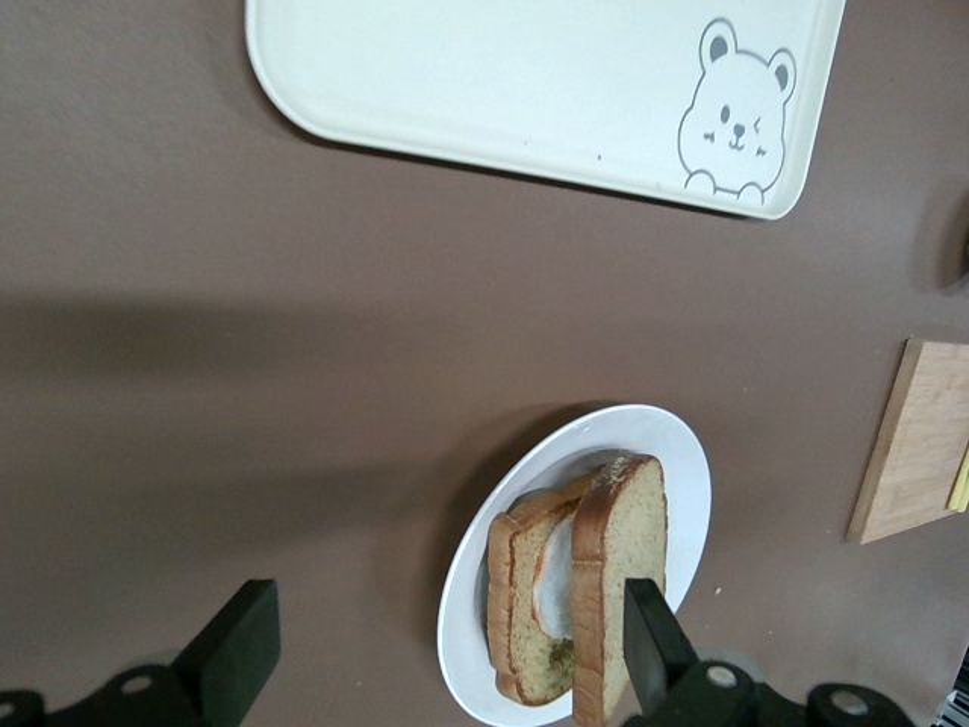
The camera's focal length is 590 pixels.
does the gripper need to shift right to line up with the plate at pixel (685, 500)
Yes
Depth of the plate at pixel (685, 500) from the viewer? (Unit: meters)
0.417
